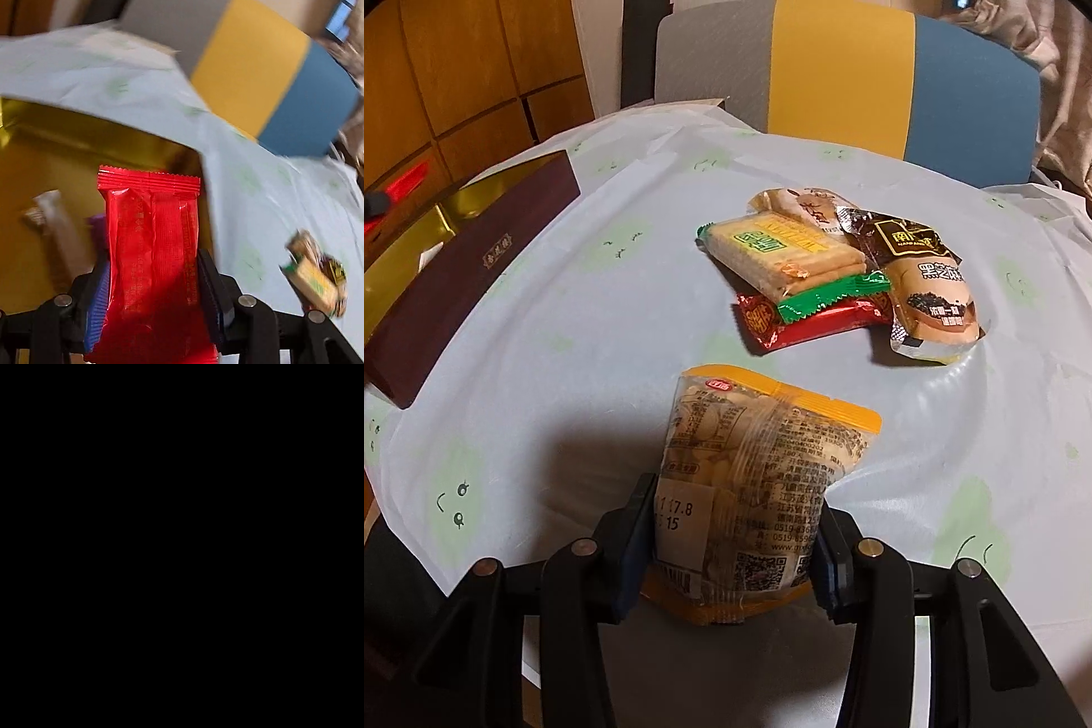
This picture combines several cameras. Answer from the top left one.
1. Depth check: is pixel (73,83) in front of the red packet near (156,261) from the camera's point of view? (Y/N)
N
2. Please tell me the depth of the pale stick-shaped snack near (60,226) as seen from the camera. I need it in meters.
0.187m
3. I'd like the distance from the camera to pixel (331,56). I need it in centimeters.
87.8cm
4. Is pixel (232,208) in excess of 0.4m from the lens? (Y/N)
N
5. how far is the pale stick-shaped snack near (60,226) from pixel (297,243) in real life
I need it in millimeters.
340mm
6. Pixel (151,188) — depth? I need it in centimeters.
12.6cm
